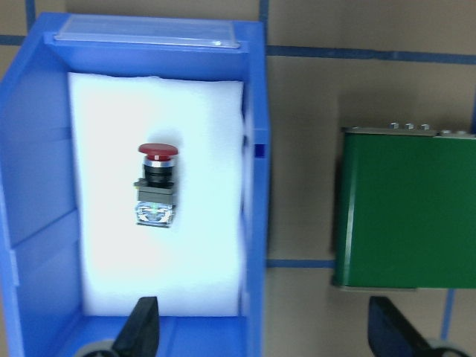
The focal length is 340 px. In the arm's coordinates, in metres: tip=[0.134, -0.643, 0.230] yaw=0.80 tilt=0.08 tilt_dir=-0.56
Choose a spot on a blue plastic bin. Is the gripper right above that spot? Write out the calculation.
Blue plastic bin: at (47, 323)
Spot straight below the gripper: (253, 224)
Offset right in the picture: about -0.190 m
Offset up in the picture: about -0.103 m
Picture right, in the arm's axes = (cos(yaw), sin(yaw)) = (cos(0.80), sin(0.80)) = (0.697, 0.717)
Picture up, in the arm's axes = (-sin(yaw), cos(yaw)) = (-0.717, 0.697)
Move = offset right * picture right + offset up * picture up = -0.190 * (0.697, 0.717) + (-0.103) * (-0.717, 0.697) = (-0.059, -0.208) m
Goal = tip + move = (0.134, -0.643) + (-0.059, -0.208) = (0.075, -0.851) m
Length of the move = sqrt((-0.059)^2 + (-0.208)^2) = 0.216 m
Lined up (within 0.02 m)? 0.216 >= 0.02, so no
